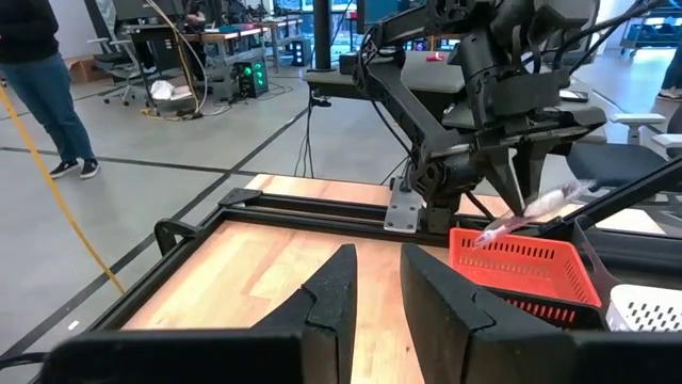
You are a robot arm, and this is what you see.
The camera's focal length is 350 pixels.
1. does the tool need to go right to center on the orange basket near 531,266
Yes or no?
yes
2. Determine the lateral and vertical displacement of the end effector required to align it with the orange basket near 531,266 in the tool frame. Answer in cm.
right by 23.7 centimeters / down by 18.7 centimeters
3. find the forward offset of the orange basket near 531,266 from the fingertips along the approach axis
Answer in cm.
roughly 29.9 centimeters
